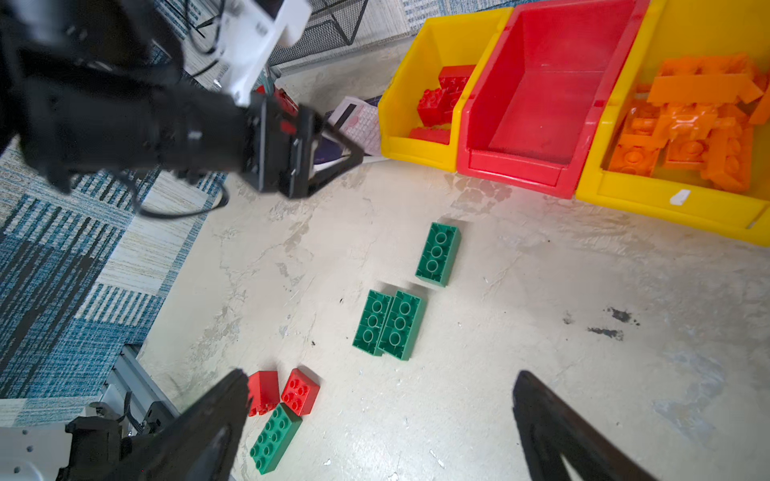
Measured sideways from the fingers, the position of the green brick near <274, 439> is 0.12m left.
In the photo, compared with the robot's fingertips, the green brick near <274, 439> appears lower.
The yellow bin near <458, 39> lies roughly 0.42m from the fingertips.
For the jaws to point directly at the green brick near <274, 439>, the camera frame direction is down.
